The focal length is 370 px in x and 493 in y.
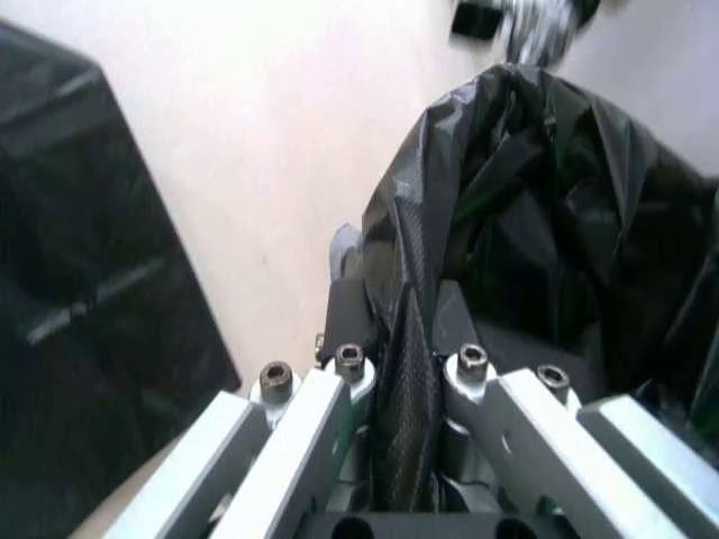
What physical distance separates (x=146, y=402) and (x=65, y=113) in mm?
191

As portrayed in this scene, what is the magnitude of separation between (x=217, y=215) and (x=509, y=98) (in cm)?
37.2

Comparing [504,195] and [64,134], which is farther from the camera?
[64,134]

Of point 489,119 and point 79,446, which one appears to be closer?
point 489,119

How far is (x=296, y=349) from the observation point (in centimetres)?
49.6

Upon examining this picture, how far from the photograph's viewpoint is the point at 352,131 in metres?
0.67

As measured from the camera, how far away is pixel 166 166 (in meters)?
0.40

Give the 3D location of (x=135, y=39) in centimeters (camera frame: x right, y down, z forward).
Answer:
(-24.6, -19.2, 39.6)

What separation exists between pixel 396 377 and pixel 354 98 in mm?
649

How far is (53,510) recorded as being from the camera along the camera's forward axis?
0.28 metres

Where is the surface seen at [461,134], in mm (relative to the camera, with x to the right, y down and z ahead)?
(38, -38, 134)

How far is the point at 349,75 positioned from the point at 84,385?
1.861 feet

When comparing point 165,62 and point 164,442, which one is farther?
point 165,62

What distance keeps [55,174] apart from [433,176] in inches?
12.15

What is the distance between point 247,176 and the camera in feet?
1.58

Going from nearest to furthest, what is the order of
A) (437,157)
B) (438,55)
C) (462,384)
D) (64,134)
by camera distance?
(462,384) → (437,157) → (64,134) → (438,55)

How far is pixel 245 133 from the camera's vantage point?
1.603 feet

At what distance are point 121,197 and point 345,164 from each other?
15.27 inches

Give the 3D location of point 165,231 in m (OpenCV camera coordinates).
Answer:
(-0.175, -0.028, 0.329)

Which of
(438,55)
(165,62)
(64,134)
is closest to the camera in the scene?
(64,134)

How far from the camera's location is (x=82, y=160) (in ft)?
0.96

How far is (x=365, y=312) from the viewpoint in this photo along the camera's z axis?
0.366 ft

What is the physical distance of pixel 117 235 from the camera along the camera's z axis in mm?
308
